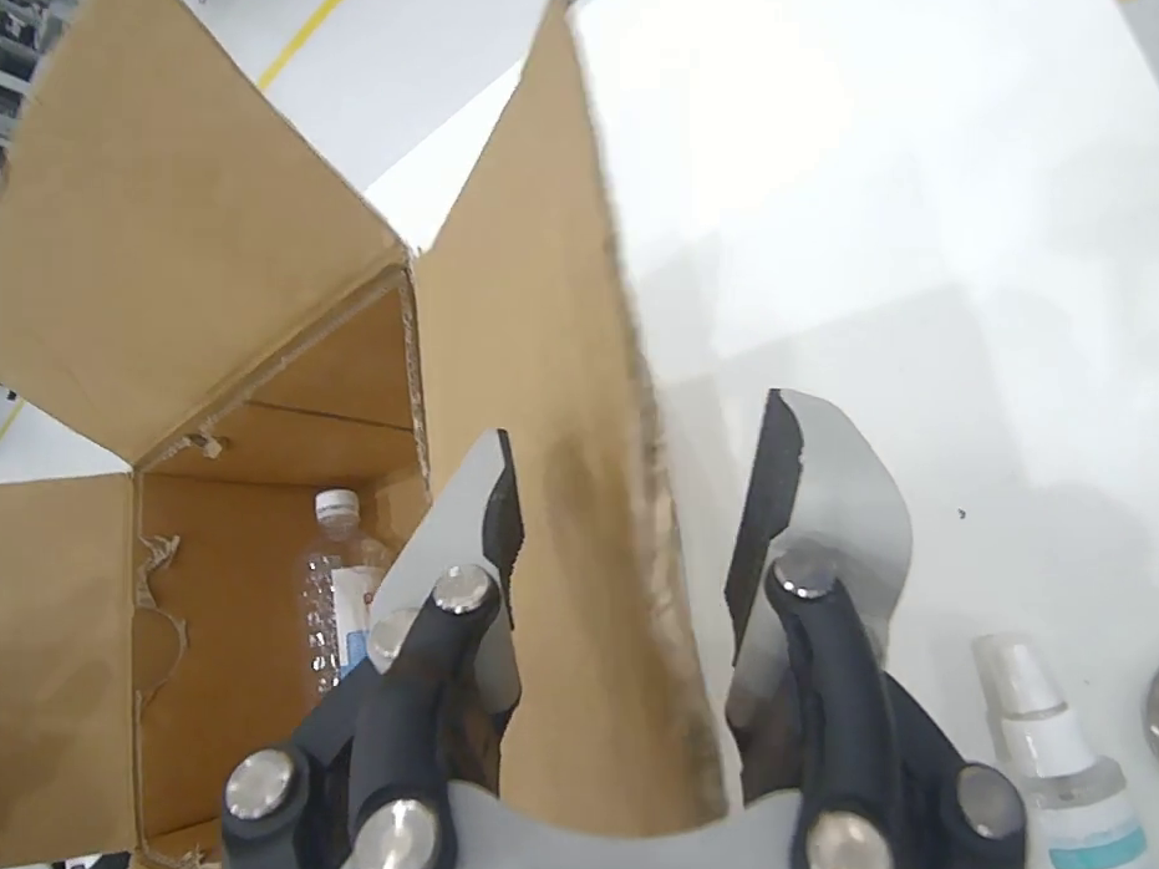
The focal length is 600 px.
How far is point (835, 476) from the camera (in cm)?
8.6
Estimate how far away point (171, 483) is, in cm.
38.5
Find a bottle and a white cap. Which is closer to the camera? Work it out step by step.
Bottle: pixel (346, 564), depth ≈ 44.4 cm
White cap: pixel (1043, 738), depth ≈ 19.4 cm
Comparison: 19.4 < 44.4
Closer to the camera: white cap
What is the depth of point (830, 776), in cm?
6.1
